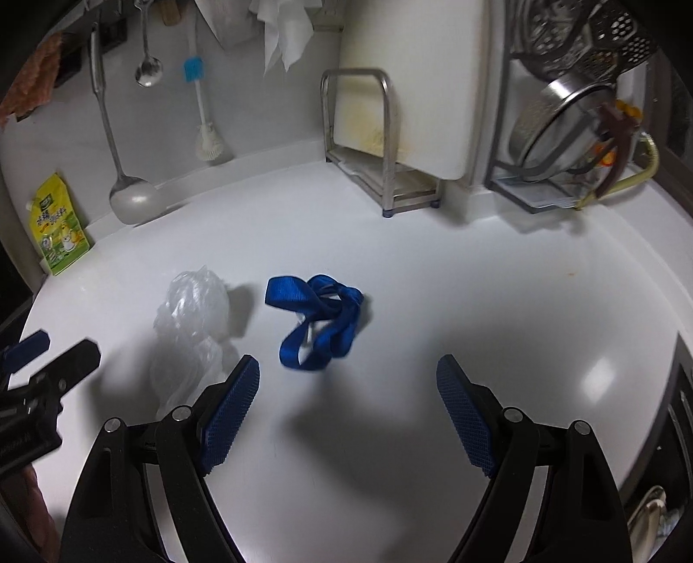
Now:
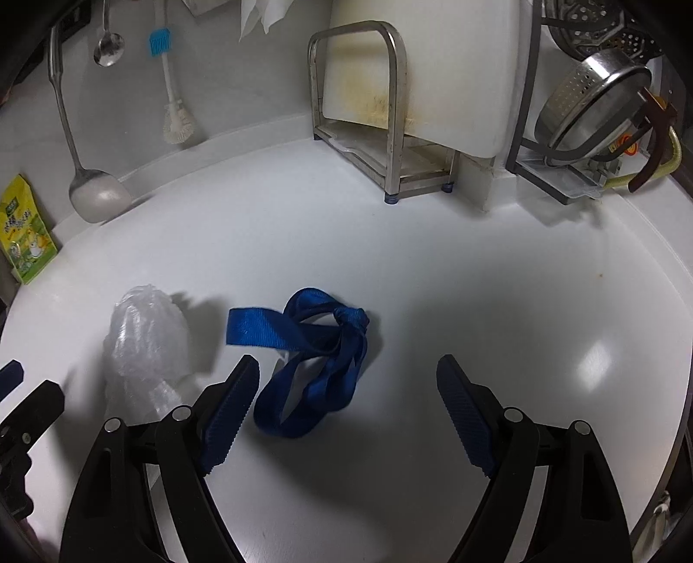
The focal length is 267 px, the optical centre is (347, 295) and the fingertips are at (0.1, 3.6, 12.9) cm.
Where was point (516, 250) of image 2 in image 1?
[490, 253]
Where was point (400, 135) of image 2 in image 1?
[393, 163]
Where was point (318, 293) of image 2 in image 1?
[327, 278]
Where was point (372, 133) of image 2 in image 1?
[373, 159]
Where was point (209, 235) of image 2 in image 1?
[240, 239]
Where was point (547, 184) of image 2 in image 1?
[517, 197]
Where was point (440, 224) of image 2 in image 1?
[427, 234]
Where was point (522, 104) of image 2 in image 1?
[494, 129]
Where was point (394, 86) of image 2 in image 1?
[388, 123]
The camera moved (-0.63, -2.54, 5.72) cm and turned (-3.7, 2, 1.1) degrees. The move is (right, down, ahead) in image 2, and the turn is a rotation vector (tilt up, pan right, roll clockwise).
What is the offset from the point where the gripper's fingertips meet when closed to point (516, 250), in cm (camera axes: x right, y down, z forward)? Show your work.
In image 1: (490, 253)
Lens distortion: too large to triangulate
Depth ~ 19.6 cm
Right of the camera ~ 14.7 cm
Down from the camera ~ -4.0 cm
Offset = (right, down, depth) - fingertips = (14.7, -4.0, 19.6) - (0.1, 3.6, 12.9) = (14.6, -7.6, 6.7) cm
Between the fingers? no
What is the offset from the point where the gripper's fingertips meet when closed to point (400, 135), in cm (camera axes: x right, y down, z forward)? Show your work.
In image 1: (393, 163)
Lens distortion: too large to triangulate
Depth ~ 18.1 cm
Right of the camera ~ 4.2 cm
Down from the camera ~ -12.7 cm
Offset = (right, down, depth) - fingertips = (4.2, -12.7, 18.1) - (0.1, 3.6, 12.9) = (4.1, -16.3, 5.2) cm
Between the fingers? no
